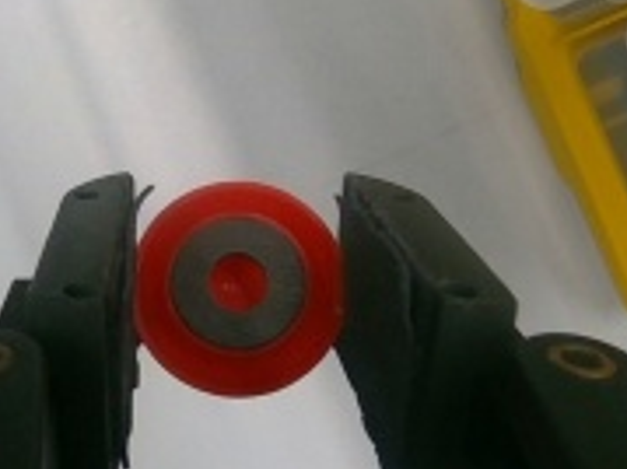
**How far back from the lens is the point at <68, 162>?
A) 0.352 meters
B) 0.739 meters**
A

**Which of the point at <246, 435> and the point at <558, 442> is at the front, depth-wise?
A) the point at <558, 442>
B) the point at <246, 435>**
A

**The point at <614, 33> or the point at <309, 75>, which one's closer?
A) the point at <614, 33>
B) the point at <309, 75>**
A

